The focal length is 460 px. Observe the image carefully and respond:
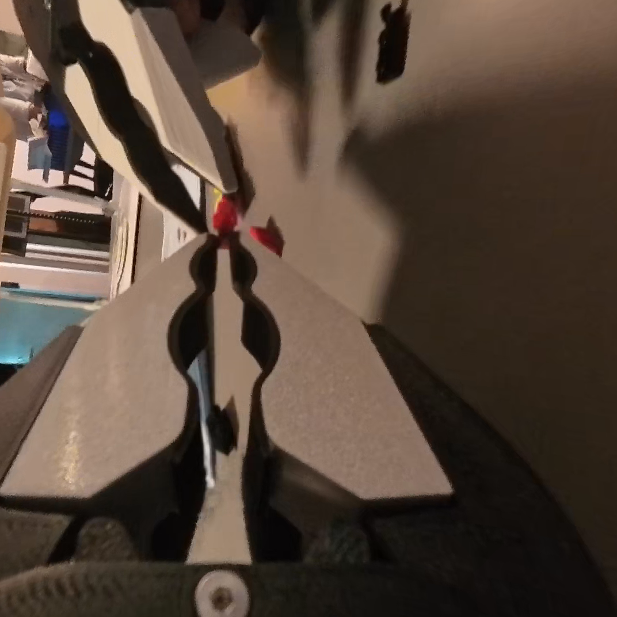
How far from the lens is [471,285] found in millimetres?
116

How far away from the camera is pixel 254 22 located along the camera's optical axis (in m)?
0.220

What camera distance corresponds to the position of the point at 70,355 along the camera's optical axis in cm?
8.2

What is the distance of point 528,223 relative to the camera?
0.106 meters

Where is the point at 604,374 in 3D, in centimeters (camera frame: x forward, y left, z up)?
(9.2, -5.0, -1.1)

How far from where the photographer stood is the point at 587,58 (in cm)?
9.7

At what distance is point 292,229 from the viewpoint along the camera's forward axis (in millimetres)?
192

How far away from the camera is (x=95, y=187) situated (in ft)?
10.278

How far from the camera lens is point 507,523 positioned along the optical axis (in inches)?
2.72

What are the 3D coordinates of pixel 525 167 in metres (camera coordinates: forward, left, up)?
(0.107, -0.044, 0.031)

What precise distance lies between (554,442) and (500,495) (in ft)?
0.106

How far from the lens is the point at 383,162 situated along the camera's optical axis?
0.479ft

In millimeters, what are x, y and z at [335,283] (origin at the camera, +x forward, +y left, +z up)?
(163, -7, 10)
